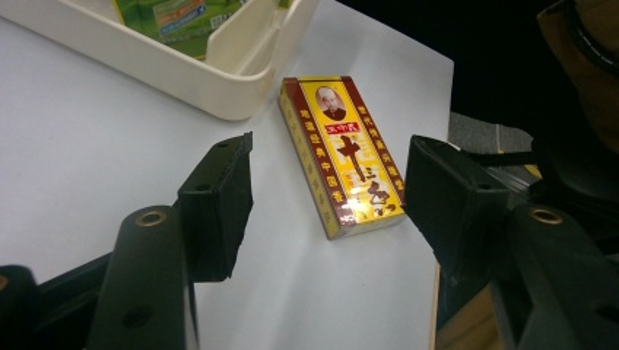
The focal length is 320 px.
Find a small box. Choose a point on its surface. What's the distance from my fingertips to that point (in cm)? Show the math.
Where the fingertips would meet: at (323, 161), depth ≈ 10.8 cm
Small box: at (355, 181), depth ≈ 20.5 cm
Ahead = object depth − fingertip depth = 20.5 − 10.8 = 9.7 cm
Right of the fingertips ≈ 2.5 cm
Down from the fingertips ≈ 0.9 cm
Distance = √(ahead² + right² + down²) = √(9.7² + 2.5² + 0.9²) = 10.1 cm
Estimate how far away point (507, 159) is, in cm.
126.7
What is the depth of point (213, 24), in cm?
21.9
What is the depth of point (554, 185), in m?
0.30
